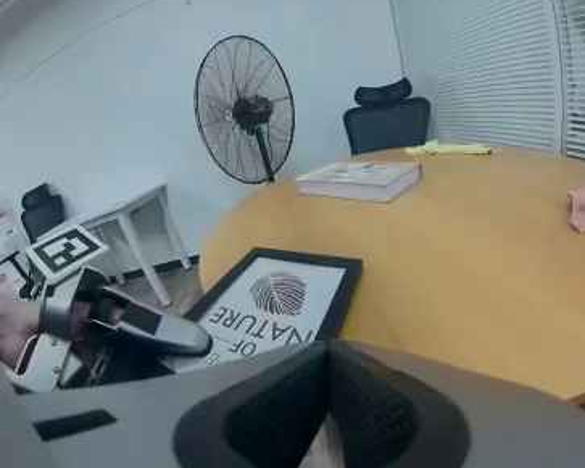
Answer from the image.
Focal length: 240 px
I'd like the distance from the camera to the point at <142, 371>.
18.3 cm

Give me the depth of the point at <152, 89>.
161.2 cm

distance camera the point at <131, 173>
187.3 cm

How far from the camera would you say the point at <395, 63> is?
137.2 cm

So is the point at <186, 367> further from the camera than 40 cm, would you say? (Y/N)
N

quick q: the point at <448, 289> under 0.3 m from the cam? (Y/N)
Y

